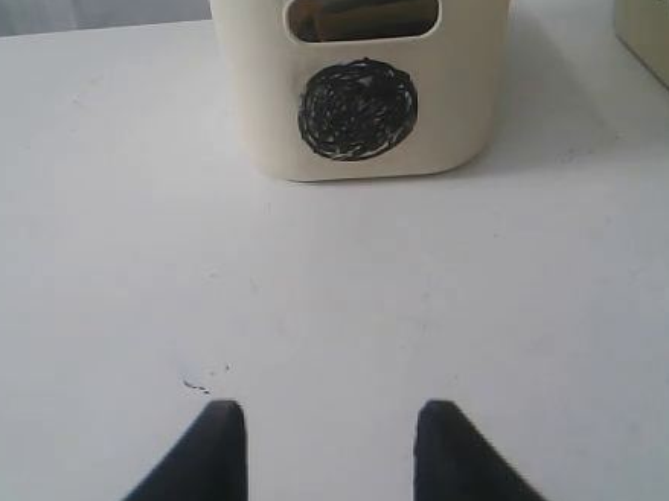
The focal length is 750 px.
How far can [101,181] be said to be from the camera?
44.7 centimetres

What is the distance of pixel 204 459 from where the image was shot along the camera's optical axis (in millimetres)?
104

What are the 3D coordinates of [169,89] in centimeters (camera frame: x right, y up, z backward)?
(-12.3, 12.1, -56.2)

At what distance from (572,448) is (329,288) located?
0.425 ft

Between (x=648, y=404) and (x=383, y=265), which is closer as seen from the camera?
(x=648, y=404)

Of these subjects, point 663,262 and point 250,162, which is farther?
point 250,162

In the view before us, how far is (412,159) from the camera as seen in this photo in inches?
15.86

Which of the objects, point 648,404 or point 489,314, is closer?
point 648,404

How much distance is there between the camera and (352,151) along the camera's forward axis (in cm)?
39.6

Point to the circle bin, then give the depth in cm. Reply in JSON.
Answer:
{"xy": [361, 58], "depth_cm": 35.8}

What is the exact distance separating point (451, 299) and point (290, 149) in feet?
0.41

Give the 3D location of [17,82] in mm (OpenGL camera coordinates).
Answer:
(-248, 131, -588)

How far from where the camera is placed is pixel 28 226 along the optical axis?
0.41 meters

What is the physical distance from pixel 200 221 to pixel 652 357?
0.23 m

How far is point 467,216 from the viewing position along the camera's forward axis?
391mm

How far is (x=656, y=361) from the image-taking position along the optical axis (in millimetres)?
300

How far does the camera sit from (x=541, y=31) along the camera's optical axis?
0.59 meters

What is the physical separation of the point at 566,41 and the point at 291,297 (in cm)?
34.5
